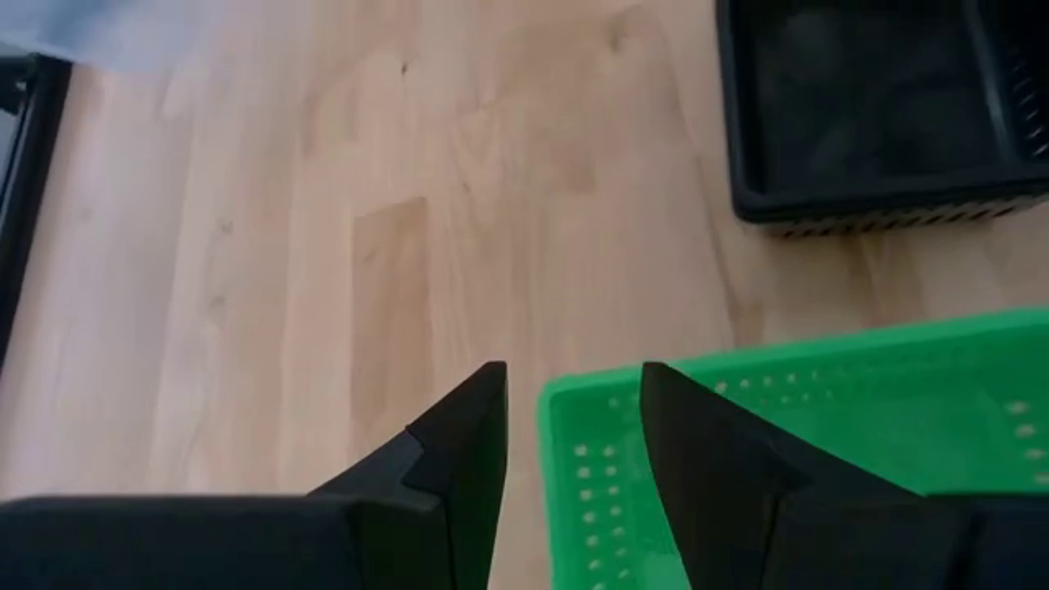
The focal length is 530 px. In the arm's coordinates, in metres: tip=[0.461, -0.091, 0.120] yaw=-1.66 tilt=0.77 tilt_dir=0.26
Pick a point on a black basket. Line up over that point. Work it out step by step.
Black basket: at (887, 90)
Spot straight below the gripper: (649, 447)
Gap right in the image ~ 0.112 m
Gap up in the image ~ 0.140 m
Image right, in the arm's axes = (cos(yaw), sin(yaw)) = (cos(-1.66), sin(-1.66)) = (-0.089, -0.996)
Image up, in the arm's axes = (-sin(yaw), cos(yaw)) = (0.996, -0.089)
Move = gap right * image right + gap up * image up = 0.112 * (-0.089, -0.996) + 0.140 * (0.996, -0.089) = (0.129, -0.124) m
Goal = tip + move = (0.461, -0.091) + (0.129, -0.124) = (0.590, -0.215) m
Distance to move = sqrt(0.129**2 + (-0.124)**2) = 0.179 m
Already lined up (within 0.02 m)? 0.179 >= 0.02, so no
